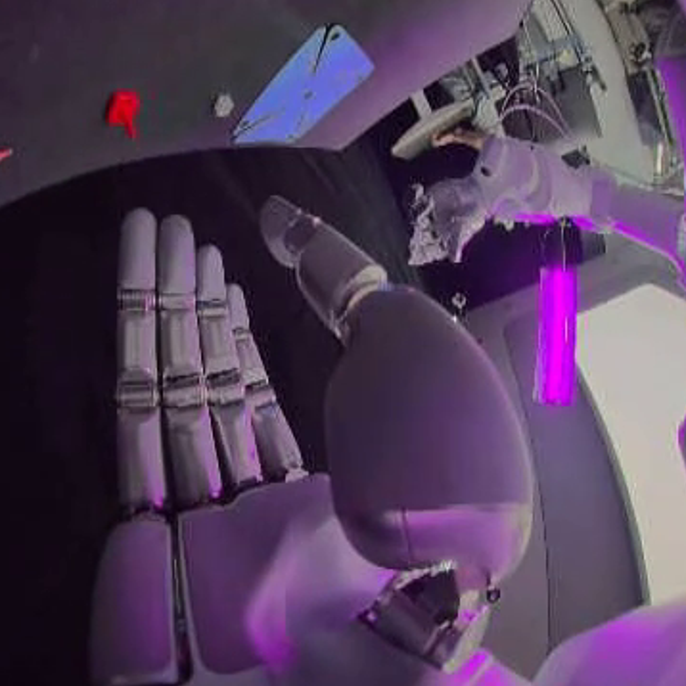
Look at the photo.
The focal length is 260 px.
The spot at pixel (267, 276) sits 0.869 m from the camera.
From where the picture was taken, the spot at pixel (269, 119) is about 0.343 m away.
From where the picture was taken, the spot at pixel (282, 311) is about 0.896 m away.
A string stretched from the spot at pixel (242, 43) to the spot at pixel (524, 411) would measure 2.027 m.
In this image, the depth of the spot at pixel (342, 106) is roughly 0.449 m.
